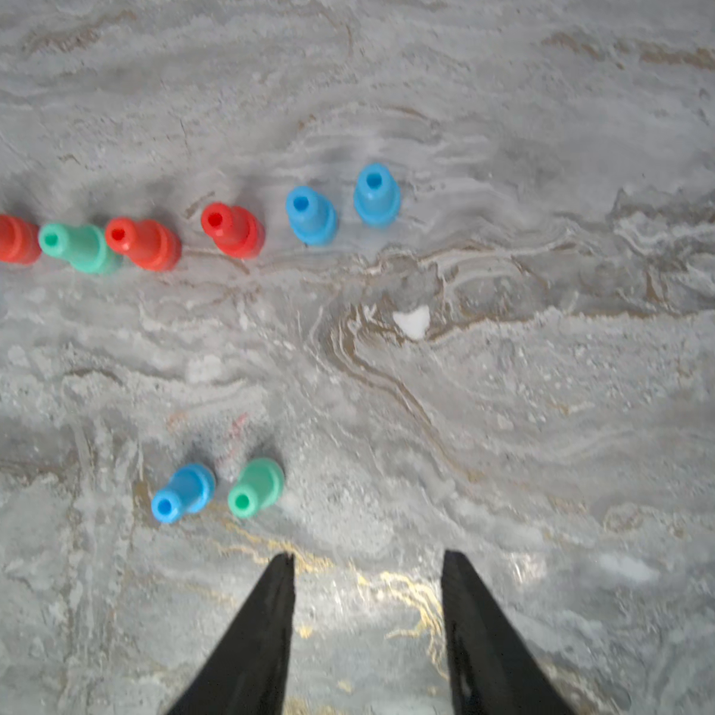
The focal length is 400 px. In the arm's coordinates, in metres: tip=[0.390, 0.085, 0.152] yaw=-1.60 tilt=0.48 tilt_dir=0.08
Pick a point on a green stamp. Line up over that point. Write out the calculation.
Green stamp: at (255, 488)
Going straight down, the gripper lands at: (388, 445)
Error right in the picture ≈ -0.069 m
Error up in the picture ≈ -0.017 m
Picture right, in the arm's axes = (cos(yaw), sin(yaw)) = (cos(-1.60), sin(-1.60)) = (-0.029, -1.000)
Picture up, in the arm's axes = (-sin(yaw), cos(yaw)) = (1.000, -0.029)
Move = error right · picture right + error up · picture up = -0.069 · (-0.029, -1.000) + (-0.017) · (1.000, -0.029) = (-0.015, 0.069) m
Goal = tip + move = (0.390, 0.085) + (-0.015, 0.069) = (0.375, 0.154) m
Length of the move = √((-0.015)² + 0.069²) = 0.071 m
Lined up already (within 0.02 m)? 0.071 ≥ 0.02, so no
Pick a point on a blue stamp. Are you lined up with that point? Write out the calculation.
Blue stamp: at (184, 493)
Going straight down, the gripper lands at: (388, 445)
Error right in the picture ≈ -0.110 m
Error up in the picture ≈ -0.022 m
Picture right, in the arm's axes = (cos(yaw), sin(yaw)) = (cos(-1.60), sin(-1.60)) = (-0.029, -1.000)
Picture up, in the arm's axes = (-sin(yaw), cos(yaw)) = (1.000, -0.029)
Move = error right · picture right + error up · picture up = -0.110 · (-0.029, -1.000) + (-0.022) · (1.000, -0.029) = (-0.019, 0.111) m
Goal = tip + move = (0.390, 0.085) + (-0.019, 0.111) = (0.371, 0.196) m
Length of the move = √((-0.019)² + 0.111²) = 0.113 m
Lined up (within 0.02 m)? 0.113 ≥ 0.02, so no
